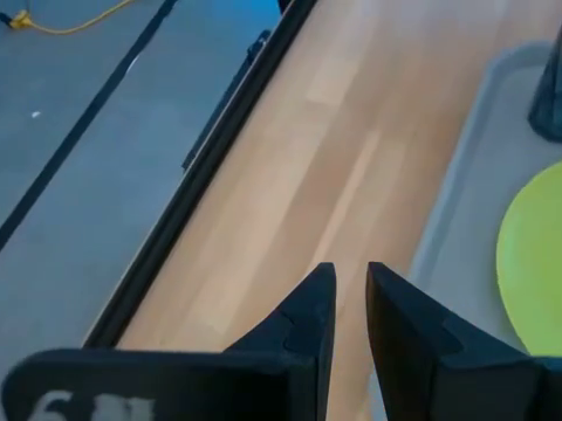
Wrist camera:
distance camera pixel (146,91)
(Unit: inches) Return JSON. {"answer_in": 68.0}
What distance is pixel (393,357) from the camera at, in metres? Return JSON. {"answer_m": 0.077}
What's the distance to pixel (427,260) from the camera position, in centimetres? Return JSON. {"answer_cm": 34.4}
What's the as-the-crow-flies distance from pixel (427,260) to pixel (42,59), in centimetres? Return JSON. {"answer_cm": 223.8}
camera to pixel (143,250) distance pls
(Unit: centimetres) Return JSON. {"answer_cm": 41.3}
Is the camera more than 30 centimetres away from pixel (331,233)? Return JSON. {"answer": true}
